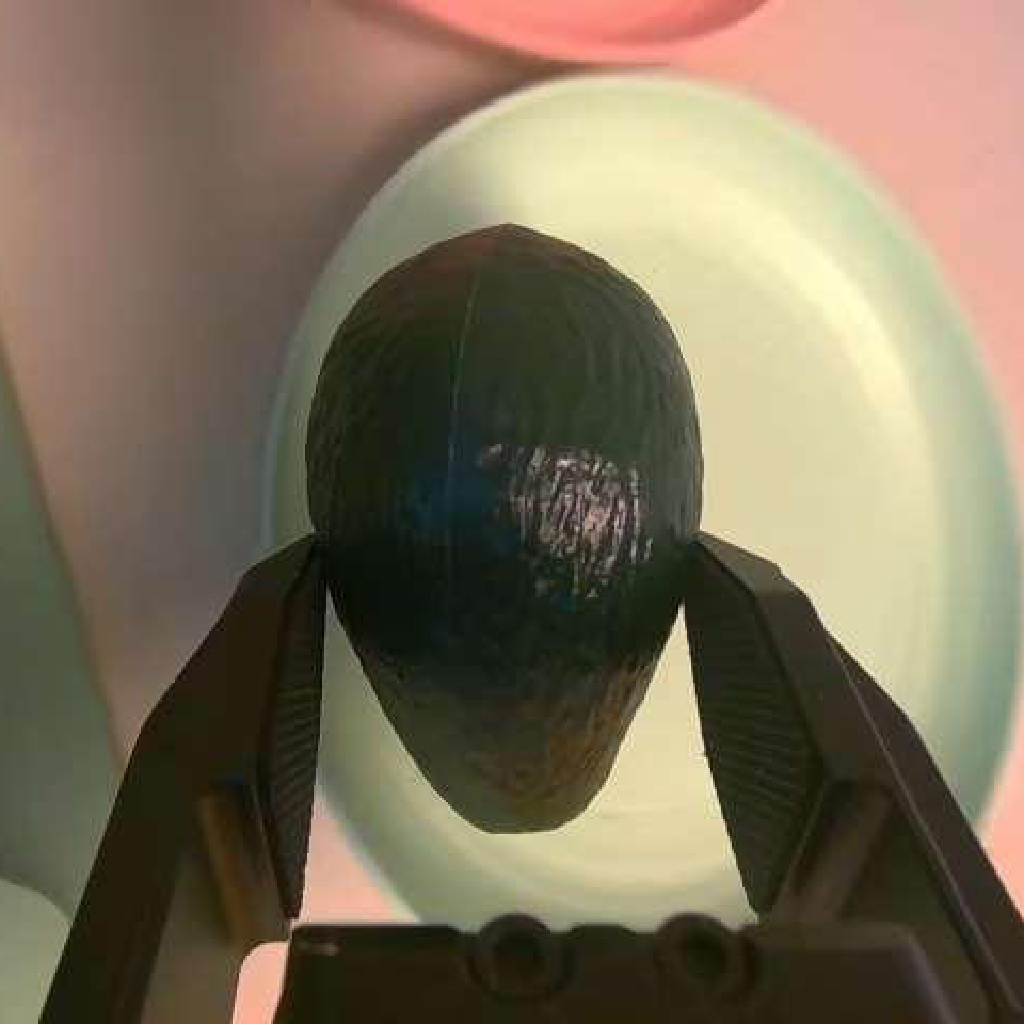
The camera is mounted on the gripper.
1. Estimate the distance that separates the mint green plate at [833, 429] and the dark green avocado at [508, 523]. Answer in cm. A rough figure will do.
Roughly 15 cm
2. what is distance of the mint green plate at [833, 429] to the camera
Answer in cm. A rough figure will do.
Roughly 21 cm
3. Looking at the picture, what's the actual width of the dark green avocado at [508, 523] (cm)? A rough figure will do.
Roughly 5 cm
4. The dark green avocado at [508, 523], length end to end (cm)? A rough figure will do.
Roughly 8 cm
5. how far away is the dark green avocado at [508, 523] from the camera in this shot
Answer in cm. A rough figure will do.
Roughly 10 cm
